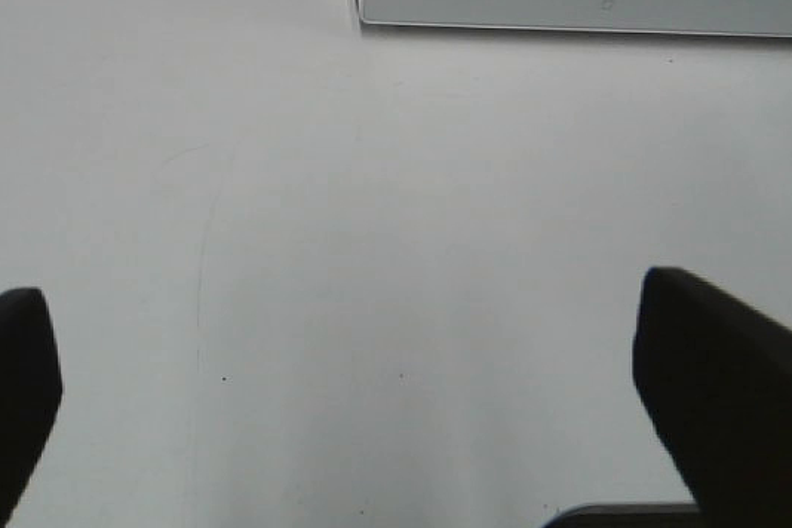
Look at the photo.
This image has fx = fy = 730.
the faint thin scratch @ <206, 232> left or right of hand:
left
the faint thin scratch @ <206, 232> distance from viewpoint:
0.431 m
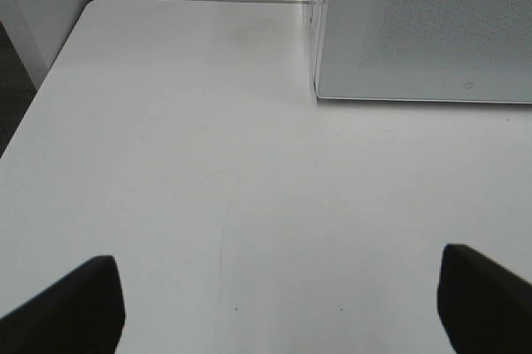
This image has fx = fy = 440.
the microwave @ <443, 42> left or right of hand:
right
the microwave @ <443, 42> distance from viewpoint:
0.475 m
